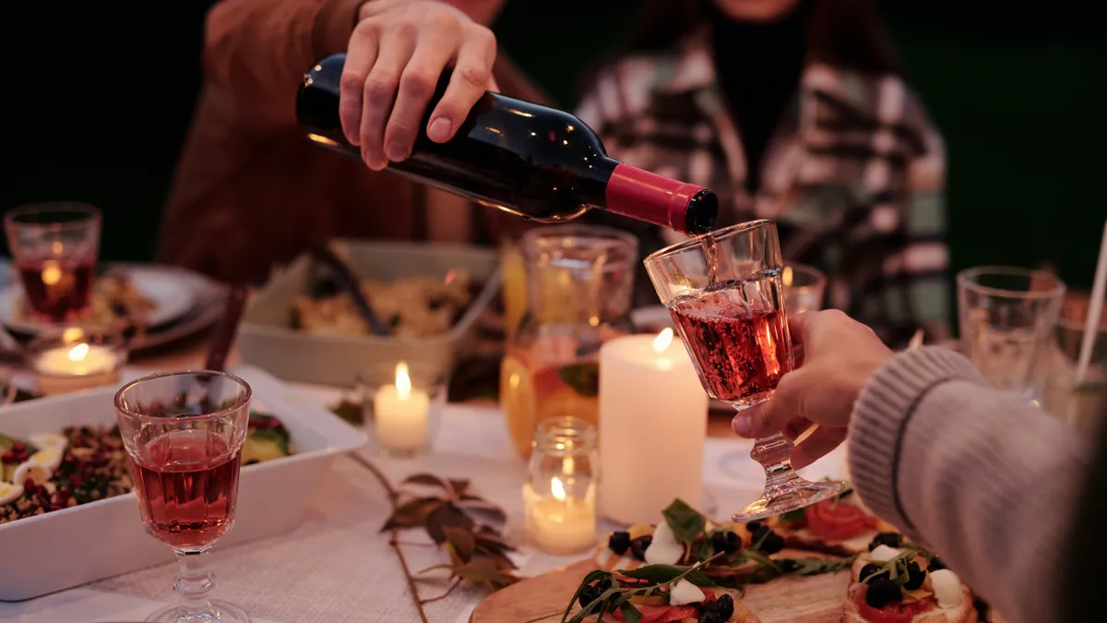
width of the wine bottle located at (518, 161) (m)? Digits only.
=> 0.068
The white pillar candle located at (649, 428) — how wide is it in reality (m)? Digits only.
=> 0.072
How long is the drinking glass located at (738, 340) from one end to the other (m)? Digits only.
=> 0.169
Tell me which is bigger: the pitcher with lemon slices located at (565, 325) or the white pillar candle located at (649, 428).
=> pitcher with lemon slices
